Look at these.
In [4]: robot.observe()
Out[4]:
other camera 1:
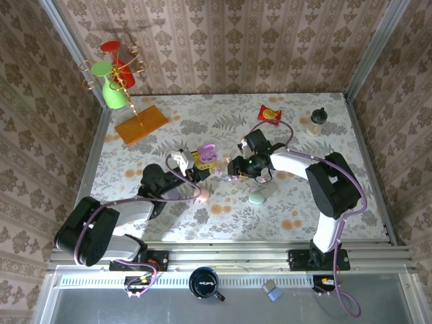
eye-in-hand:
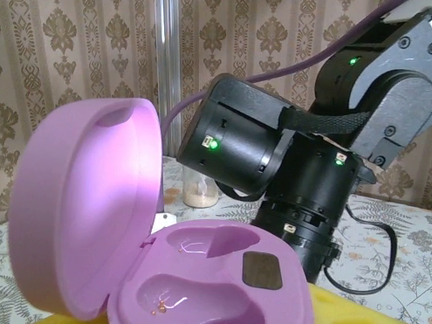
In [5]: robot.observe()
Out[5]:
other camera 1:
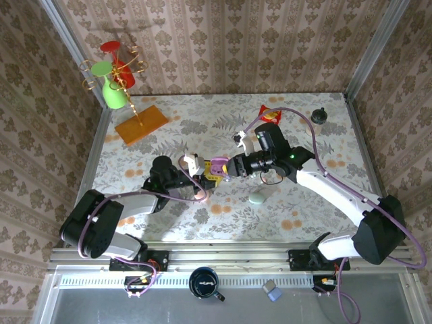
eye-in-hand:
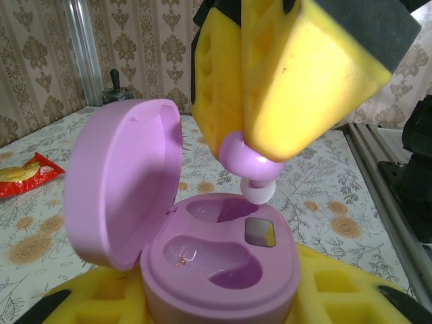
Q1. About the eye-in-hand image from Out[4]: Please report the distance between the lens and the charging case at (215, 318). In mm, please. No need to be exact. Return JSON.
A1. {"result_mm": 65}

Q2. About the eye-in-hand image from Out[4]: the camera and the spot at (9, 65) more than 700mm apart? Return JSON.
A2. {"result": false}

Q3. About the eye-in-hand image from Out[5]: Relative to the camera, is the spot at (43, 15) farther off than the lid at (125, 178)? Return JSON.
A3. {"result": true}

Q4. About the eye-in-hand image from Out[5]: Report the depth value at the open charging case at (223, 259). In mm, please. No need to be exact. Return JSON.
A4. {"result_mm": 68}

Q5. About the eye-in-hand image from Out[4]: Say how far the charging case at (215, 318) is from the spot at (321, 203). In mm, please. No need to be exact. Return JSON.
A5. {"result_mm": 175}

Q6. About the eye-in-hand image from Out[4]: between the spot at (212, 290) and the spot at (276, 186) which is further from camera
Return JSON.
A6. {"result": "spot at (276, 186)"}

